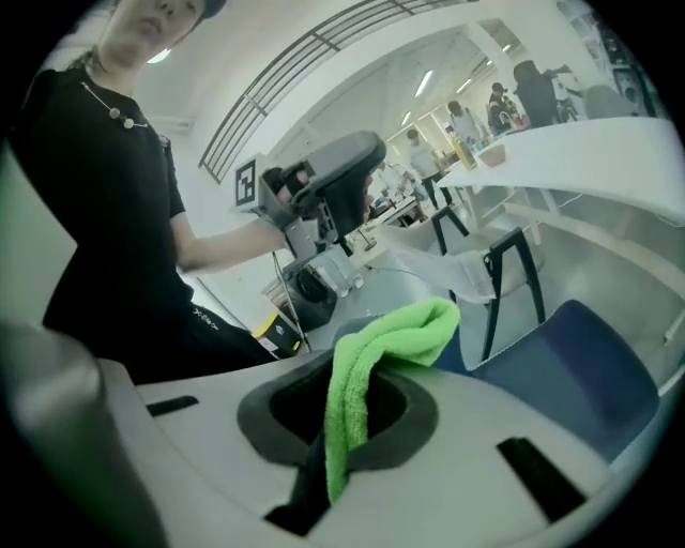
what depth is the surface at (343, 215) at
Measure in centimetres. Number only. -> 20.5
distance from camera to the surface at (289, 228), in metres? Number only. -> 0.185
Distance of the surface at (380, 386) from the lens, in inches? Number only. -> 2.8
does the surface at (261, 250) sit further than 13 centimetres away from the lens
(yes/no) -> yes
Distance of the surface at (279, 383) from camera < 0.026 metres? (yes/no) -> no
